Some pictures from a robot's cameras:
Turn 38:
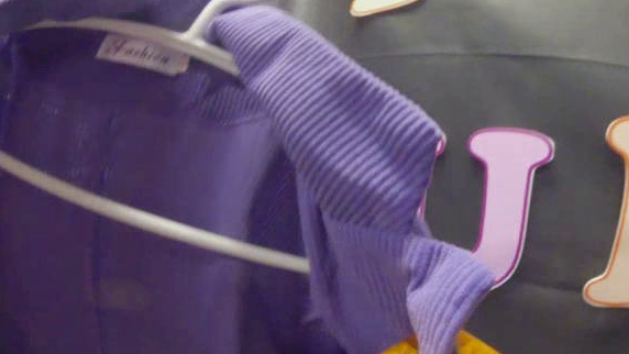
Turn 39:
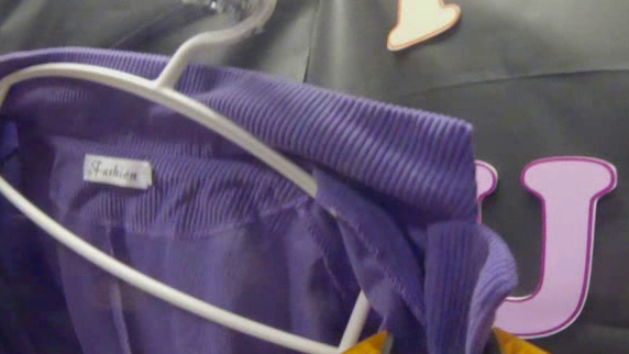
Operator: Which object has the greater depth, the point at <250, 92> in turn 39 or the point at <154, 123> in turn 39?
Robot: the point at <154, 123> in turn 39
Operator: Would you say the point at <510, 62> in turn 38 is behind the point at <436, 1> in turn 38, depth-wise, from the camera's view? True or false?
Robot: false
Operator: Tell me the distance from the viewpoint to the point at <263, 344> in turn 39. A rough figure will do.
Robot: 15 cm
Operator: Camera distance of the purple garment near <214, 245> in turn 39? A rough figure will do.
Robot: 16 cm
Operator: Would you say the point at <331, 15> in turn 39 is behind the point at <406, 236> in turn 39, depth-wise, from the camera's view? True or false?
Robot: true
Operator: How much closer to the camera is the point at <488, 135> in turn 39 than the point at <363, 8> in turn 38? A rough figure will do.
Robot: 20 cm
